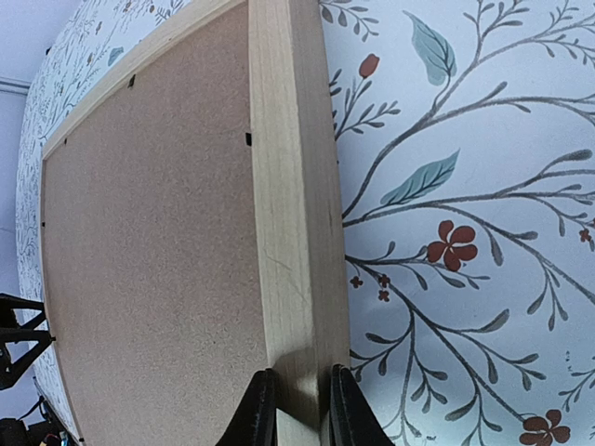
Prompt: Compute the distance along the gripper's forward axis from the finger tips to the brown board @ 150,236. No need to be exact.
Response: ~3 inches

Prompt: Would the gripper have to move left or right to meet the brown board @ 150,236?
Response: left

